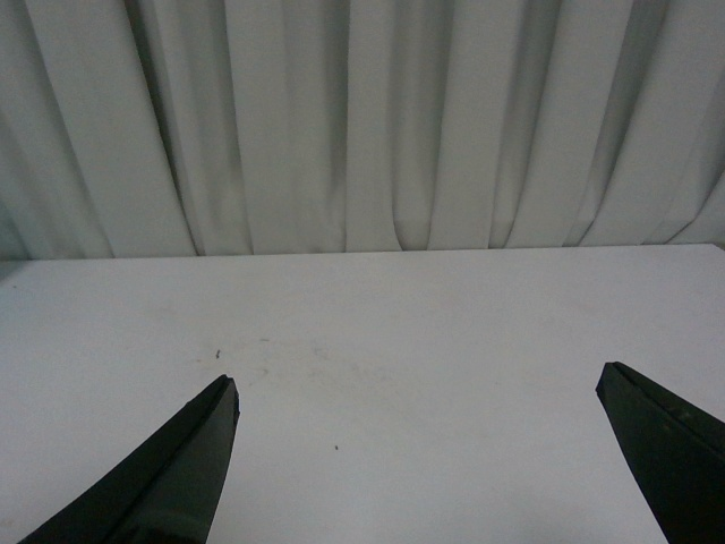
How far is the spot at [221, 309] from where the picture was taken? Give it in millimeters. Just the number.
567
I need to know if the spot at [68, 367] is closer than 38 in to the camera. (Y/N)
Y
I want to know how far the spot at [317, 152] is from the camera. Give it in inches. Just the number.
22.1
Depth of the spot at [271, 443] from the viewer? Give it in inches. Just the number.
15.9
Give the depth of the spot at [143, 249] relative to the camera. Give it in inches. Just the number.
25.4
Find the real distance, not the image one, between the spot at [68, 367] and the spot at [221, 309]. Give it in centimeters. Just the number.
17.5
